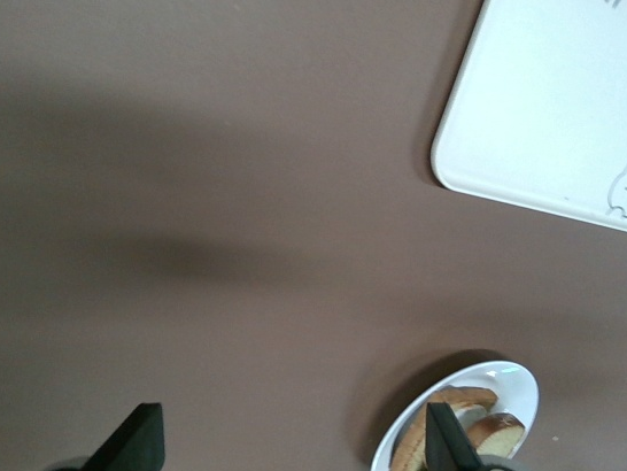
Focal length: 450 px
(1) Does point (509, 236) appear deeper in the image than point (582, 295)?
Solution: no
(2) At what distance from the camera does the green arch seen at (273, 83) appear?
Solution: The camera can't see the green arch from here.
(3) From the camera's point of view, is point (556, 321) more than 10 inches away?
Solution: yes
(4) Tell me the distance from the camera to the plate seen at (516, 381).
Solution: about 19.2 inches
